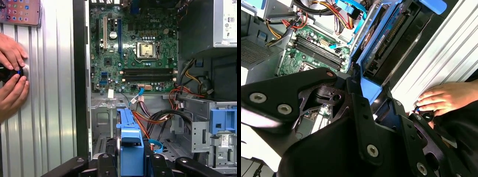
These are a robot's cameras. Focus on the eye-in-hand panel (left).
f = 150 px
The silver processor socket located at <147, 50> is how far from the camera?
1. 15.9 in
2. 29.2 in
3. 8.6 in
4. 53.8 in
1
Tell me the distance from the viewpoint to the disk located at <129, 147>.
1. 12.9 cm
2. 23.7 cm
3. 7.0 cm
1
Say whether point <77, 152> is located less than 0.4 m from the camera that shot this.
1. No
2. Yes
2
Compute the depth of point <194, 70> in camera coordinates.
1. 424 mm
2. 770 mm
1
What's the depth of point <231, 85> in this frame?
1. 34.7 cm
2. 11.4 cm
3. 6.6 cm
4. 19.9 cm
1
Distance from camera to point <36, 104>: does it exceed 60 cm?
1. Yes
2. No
2
